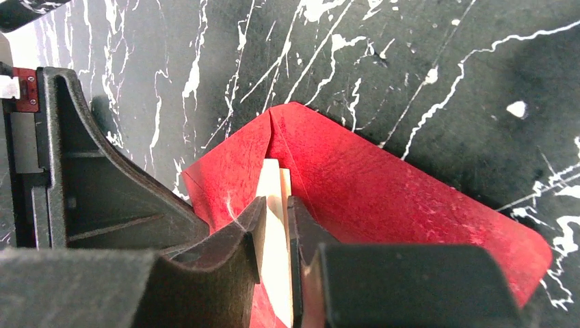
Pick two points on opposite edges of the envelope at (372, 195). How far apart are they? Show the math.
Physical size ≈ 16.6 cm
Edge pixels: (204, 155), (539, 235)
Size in pixels = √((539 − 204)² + (235 − 155)²) = 344 px
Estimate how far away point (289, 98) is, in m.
0.141
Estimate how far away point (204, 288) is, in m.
0.048
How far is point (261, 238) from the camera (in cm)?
12.3
